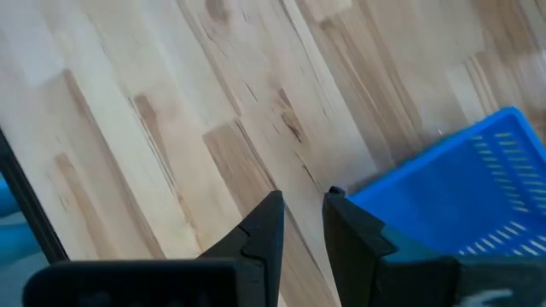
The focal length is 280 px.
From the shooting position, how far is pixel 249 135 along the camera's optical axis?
256 mm

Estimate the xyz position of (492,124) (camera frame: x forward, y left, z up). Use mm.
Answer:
(204, -160, 22)

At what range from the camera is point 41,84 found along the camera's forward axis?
10.49 inches

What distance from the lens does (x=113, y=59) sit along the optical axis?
0.852ft

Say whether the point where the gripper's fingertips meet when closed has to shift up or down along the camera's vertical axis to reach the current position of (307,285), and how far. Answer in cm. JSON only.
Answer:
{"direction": "down", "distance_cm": 10.6}

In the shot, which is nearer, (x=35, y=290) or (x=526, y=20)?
(x=35, y=290)

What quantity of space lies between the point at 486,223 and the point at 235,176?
229mm

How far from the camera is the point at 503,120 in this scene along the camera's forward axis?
192 mm

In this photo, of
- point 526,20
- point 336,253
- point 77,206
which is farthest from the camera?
point 77,206

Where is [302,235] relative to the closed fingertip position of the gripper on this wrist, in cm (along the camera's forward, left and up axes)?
(15.1, -1.3, -5.8)

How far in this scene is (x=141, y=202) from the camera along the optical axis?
26.8 centimetres

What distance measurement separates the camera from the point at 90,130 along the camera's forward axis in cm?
26.6

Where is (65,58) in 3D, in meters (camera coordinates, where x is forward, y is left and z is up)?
(0.263, 0.204, 0.092)

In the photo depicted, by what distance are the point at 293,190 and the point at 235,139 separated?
0.233 feet

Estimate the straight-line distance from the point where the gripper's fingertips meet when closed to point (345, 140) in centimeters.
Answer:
15.3

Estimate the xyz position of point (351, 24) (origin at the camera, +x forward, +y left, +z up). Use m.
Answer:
(0.243, -0.065, 0.114)

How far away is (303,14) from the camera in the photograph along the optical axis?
9.65 inches

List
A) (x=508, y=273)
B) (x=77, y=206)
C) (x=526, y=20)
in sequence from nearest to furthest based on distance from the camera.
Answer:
(x=508, y=273)
(x=526, y=20)
(x=77, y=206)

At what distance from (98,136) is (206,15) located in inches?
6.06

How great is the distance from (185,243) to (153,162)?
0.084m

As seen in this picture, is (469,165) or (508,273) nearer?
(508,273)

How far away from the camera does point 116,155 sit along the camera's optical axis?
266 mm

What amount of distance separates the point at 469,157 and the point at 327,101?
13.3 centimetres

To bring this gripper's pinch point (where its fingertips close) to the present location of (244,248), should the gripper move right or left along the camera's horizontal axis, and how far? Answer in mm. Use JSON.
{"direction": "left", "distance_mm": 18}

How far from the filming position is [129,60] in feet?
0.848

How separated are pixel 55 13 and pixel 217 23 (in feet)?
0.518

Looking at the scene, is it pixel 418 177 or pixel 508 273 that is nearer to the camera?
pixel 508 273
